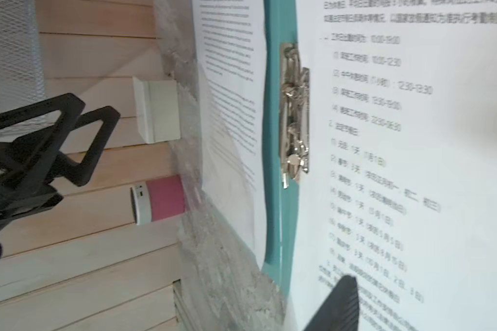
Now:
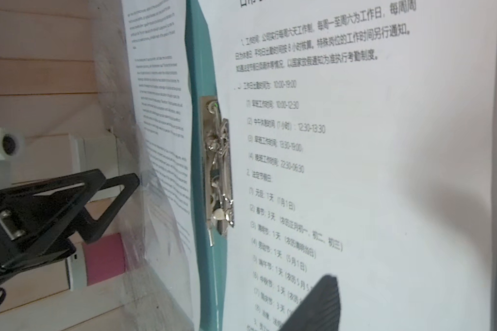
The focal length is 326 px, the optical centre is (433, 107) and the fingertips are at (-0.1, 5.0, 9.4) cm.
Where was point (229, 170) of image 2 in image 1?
[307, 118]
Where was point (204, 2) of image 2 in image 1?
out of view
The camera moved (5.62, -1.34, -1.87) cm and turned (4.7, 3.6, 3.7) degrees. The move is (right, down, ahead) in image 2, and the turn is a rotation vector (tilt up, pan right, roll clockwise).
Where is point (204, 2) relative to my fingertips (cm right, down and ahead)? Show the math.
Match in image 1: out of view, so can't triangulate
Estimated depth ≈ 22.4 cm
Right of the camera ≈ -15.7 cm
Down from the camera ≈ -6.8 cm
Offset = (right, down, depth) - fingertips = (-15.7, -6.8, 22.4) - (-0.1, 5.0, 9.4) = (-15.6, -11.8, 13.0) cm
Between the fingers? no
